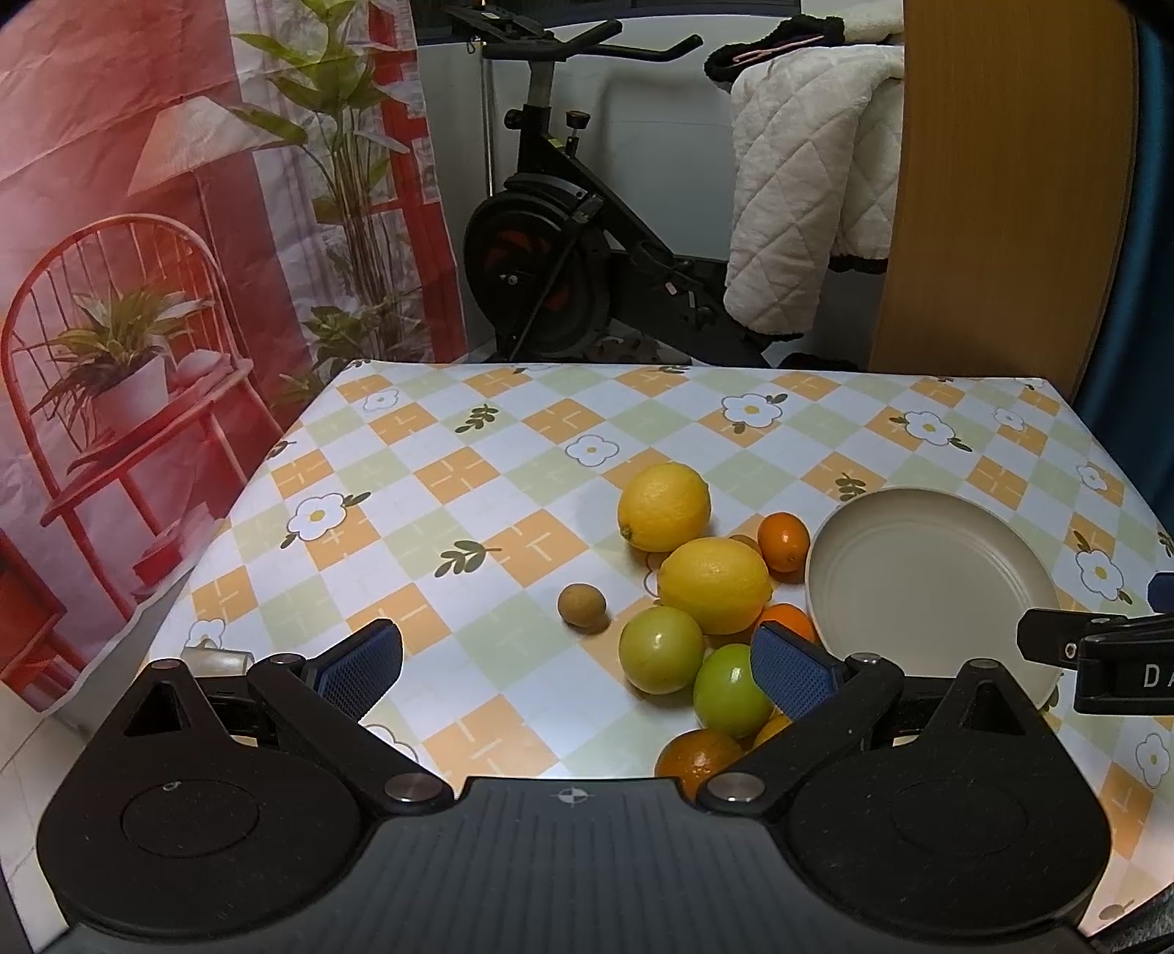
Edge to edge, how wide is the green fruit at (662,647)?
Answer: 4.5 cm
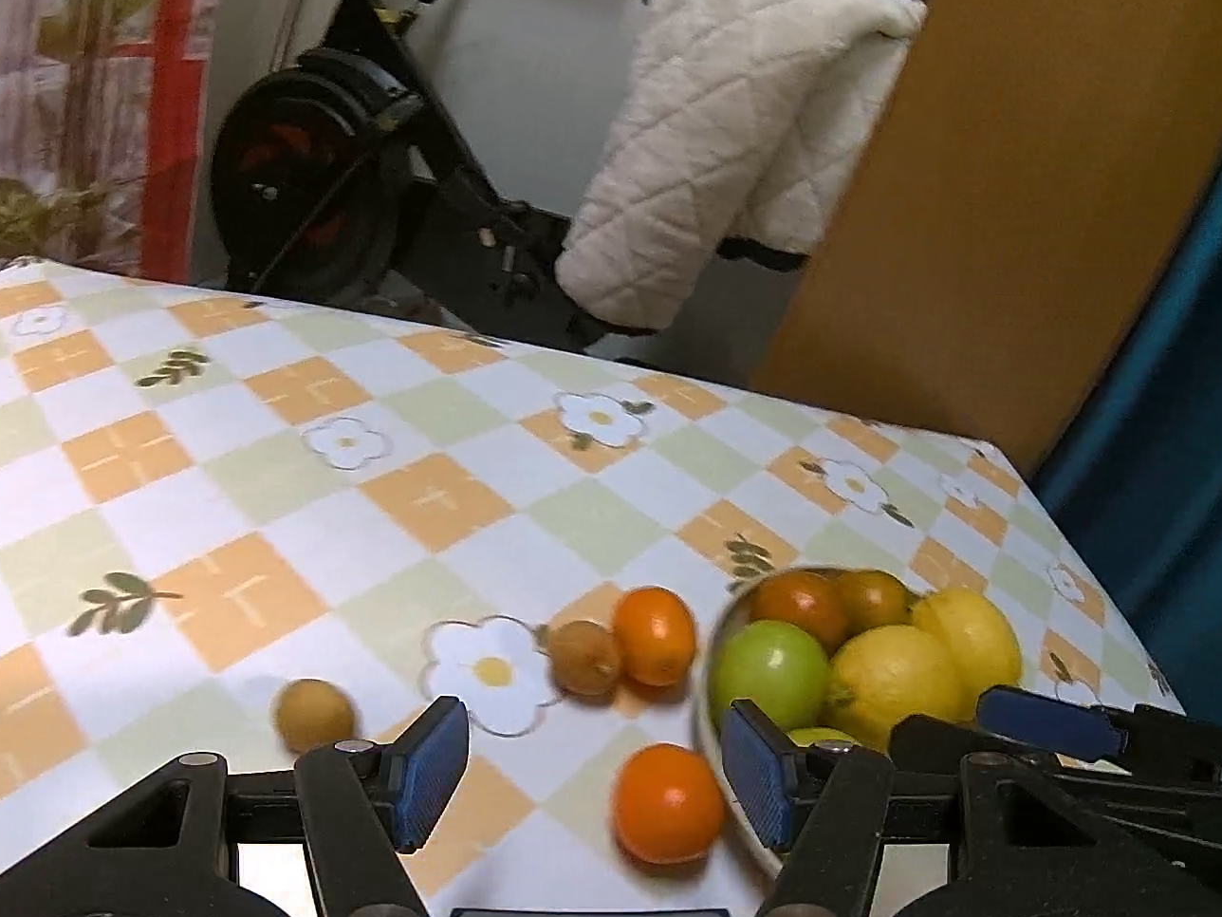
Edge to edge, how wide is the small brown fruit at (584,651)?
Answer: 2.6 cm
